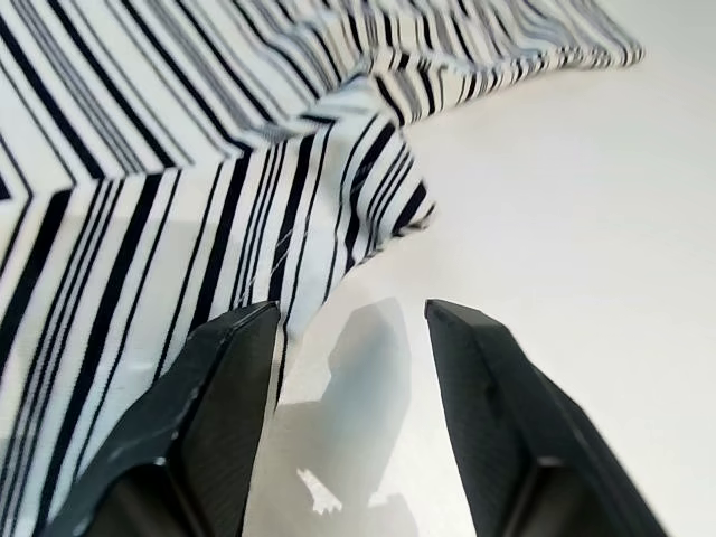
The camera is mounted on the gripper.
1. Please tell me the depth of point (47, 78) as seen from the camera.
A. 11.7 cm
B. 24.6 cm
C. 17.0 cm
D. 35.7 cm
A.
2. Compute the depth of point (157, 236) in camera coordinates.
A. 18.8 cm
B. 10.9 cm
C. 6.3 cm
B.
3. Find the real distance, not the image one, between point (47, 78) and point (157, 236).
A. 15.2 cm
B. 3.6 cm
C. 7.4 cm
C.
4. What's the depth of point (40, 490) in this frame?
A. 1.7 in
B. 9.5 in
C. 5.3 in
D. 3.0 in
D.
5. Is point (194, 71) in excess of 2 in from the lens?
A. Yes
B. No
A.
